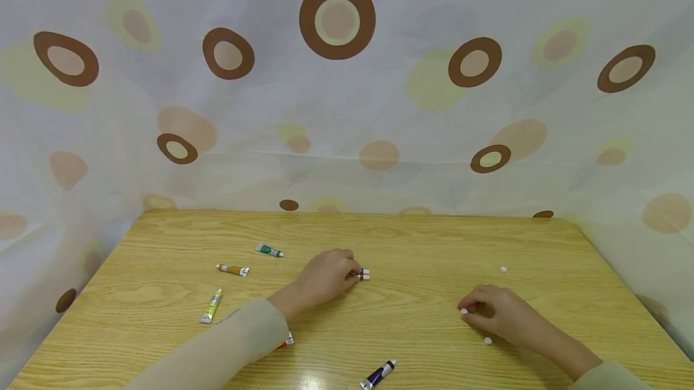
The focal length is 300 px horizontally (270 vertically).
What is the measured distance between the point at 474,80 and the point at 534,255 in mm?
410

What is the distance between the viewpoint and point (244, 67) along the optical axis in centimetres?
42.8

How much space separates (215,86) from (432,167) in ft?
1.347

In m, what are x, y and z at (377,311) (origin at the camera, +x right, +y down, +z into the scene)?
(0.053, 0.220, 0.502)

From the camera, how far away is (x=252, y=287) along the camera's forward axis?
1.731ft

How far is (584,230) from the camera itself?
2.124 feet

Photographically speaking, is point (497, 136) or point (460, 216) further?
point (460, 216)

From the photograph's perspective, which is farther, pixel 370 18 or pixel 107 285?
pixel 107 285

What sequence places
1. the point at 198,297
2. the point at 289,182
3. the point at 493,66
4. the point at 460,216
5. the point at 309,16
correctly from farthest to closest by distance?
the point at 460,216
the point at 289,182
the point at 198,297
the point at 493,66
the point at 309,16

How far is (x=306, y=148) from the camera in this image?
1.777 ft

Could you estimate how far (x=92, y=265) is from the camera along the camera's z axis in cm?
54.7

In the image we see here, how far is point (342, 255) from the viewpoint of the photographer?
48.8 centimetres

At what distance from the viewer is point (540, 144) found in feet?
1.803

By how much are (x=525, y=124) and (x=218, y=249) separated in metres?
0.625

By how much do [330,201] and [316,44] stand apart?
0.353 m

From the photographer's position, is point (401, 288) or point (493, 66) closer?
point (493, 66)

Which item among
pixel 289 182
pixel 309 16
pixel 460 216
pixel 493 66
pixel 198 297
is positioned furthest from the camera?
pixel 460 216

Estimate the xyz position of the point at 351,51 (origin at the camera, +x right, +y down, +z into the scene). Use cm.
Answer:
(0.6, -22.6, 42.2)

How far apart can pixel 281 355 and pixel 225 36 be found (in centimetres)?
51.7

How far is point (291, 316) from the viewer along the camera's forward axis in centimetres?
42.2

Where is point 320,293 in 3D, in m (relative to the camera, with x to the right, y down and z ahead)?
(-0.040, 0.166, 0.445)

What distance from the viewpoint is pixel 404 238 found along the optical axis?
63.3 centimetres

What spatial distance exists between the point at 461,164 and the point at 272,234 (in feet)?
1.362
